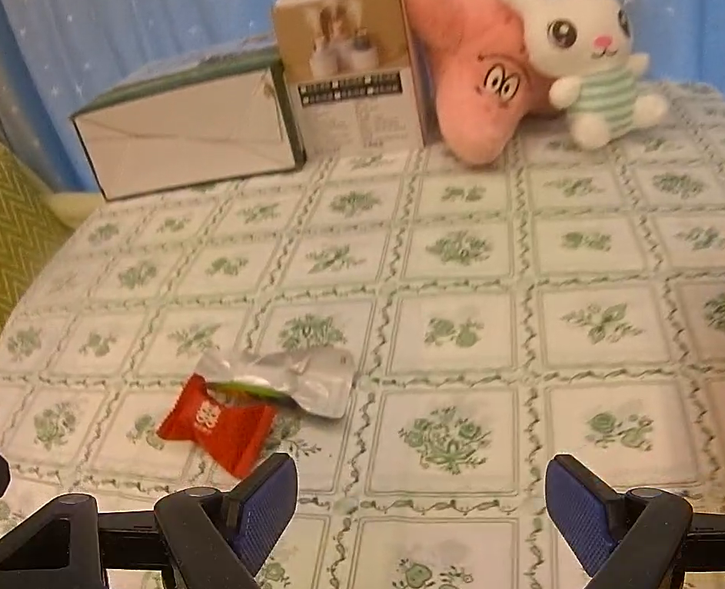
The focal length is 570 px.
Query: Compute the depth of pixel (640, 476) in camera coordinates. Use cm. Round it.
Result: 27 cm
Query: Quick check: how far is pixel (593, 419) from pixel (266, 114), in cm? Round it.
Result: 45 cm
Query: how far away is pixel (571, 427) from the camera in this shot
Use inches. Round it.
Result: 12 in
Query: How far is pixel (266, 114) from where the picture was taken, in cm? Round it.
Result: 58 cm
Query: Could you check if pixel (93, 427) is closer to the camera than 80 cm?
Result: yes
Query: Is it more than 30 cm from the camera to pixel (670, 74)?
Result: yes
